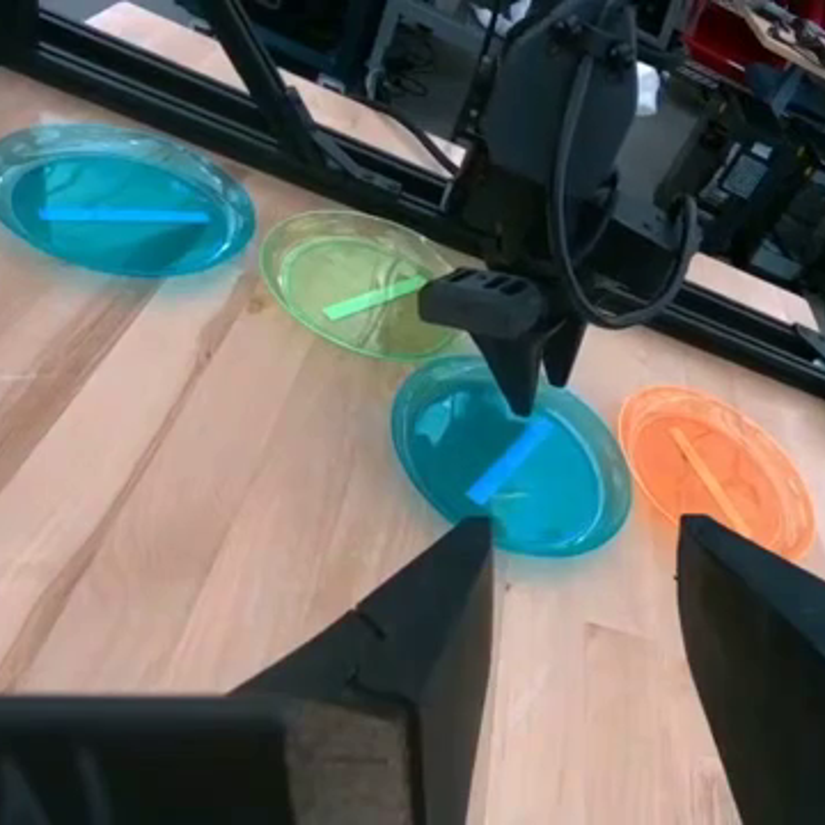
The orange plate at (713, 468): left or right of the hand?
right
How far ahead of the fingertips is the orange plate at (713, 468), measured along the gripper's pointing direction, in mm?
389 millimeters
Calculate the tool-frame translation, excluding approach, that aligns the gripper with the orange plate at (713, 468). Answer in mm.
right: 134 millimeters and down: 165 millimeters
